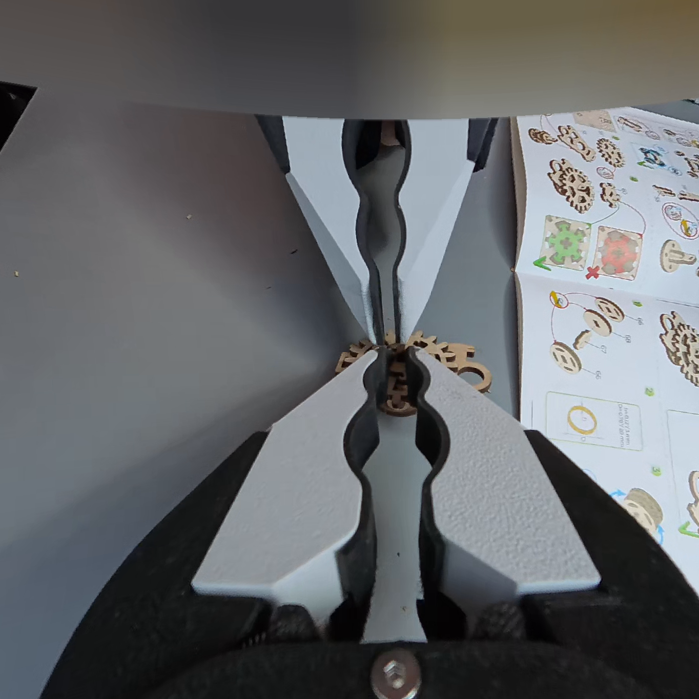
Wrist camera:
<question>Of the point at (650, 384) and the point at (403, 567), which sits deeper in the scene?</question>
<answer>The point at (650, 384).</answer>
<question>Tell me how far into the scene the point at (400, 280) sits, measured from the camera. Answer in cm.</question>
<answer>~14.3 cm.</answer>
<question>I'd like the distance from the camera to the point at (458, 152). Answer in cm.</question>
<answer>~13.5 cm.</answer>
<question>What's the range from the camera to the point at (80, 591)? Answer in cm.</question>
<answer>~14.0 cm.</answer>
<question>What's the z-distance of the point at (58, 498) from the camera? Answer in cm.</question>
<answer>~15.3 cm.</answer>
